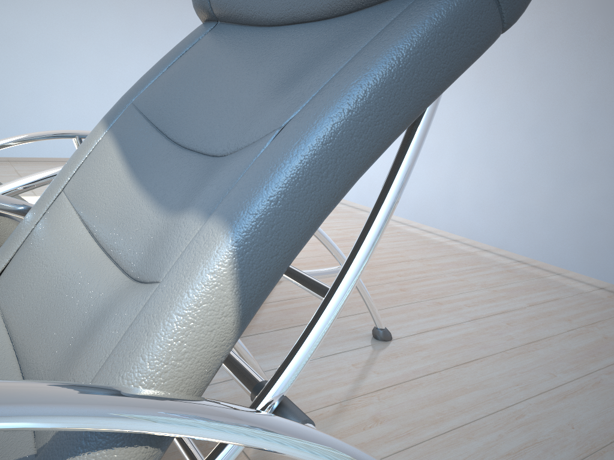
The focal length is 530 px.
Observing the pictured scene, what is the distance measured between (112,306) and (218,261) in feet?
0.67

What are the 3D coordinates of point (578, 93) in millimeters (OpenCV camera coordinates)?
(1466, -740, 2873)

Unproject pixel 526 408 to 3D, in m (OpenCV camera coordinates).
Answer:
(0.66, 0.54, 1.59)

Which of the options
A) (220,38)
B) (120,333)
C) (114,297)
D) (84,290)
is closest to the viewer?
(120,333)

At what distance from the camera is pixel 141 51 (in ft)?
19.3

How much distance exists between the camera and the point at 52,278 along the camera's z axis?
0.81 metres

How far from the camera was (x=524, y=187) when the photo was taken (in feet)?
10.4

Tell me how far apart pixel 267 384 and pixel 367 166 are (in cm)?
25

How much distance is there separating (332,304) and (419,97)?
233mm

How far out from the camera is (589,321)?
92.1 inches

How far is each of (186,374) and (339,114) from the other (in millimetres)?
275

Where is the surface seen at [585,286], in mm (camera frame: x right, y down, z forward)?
(1497, 301, 2858)

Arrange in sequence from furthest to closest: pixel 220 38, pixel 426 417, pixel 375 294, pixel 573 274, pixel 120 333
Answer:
pixel 573 274
pixel 375 294
pixel 426 417
pixel 220 38
pixel 120 333

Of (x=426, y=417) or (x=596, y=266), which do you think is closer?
(x=426, y=417)

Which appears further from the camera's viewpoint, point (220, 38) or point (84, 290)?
point (220, 38)

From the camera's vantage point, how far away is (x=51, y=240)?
0.87 m

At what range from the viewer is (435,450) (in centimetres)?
136

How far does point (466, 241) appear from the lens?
356 centimetres

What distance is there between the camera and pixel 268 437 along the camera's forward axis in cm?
47

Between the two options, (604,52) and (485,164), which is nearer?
(604,52)

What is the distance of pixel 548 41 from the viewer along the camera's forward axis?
2993mm

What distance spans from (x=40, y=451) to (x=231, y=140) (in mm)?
412

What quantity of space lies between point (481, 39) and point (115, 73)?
5.91 meters
